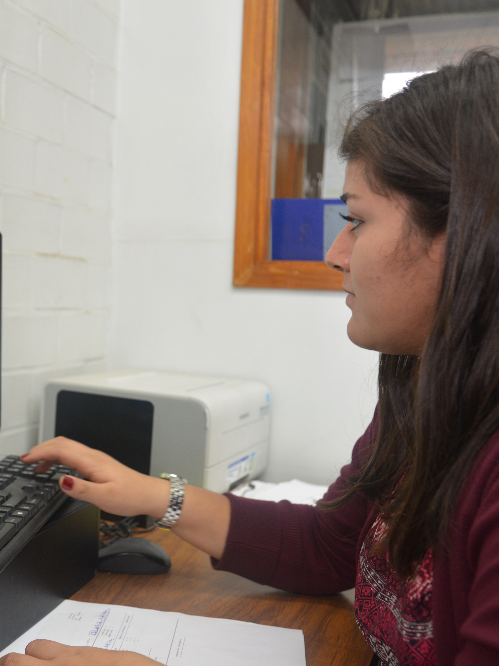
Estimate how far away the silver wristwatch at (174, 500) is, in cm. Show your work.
Endpoints: (174, 474), (169, 528)
Actual size ~ 6.6 cm
Apparent size = sqrt((174 - 169)**2 + (528 - 474)**2) = 54 px
Focal length ~ 800 px
Distance from the camera = focal length * actual size / apparent size = 800 * 6.6 / 54 = 97.8 cm
